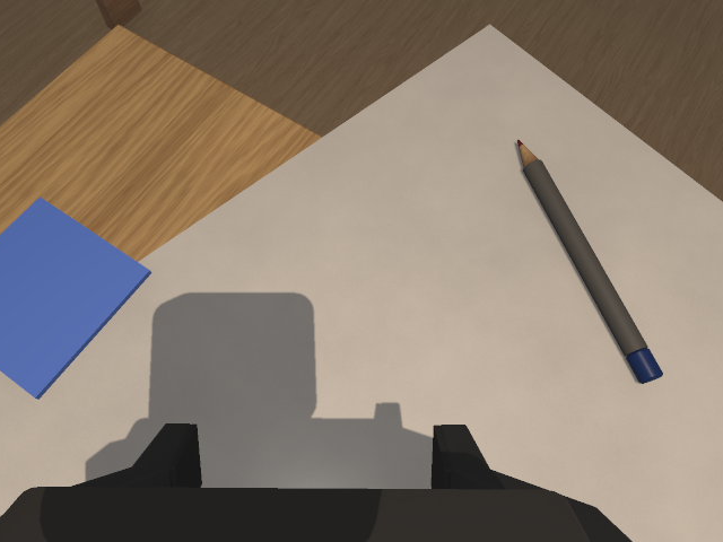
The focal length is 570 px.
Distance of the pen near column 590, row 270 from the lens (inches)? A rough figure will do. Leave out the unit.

11

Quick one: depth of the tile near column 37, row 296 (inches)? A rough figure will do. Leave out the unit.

10

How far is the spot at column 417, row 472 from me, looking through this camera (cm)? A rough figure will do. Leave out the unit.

24

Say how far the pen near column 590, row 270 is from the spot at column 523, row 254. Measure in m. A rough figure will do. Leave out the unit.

0.03

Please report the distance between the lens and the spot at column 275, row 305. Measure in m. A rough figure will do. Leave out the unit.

0.27

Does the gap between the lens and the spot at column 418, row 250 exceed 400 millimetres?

No

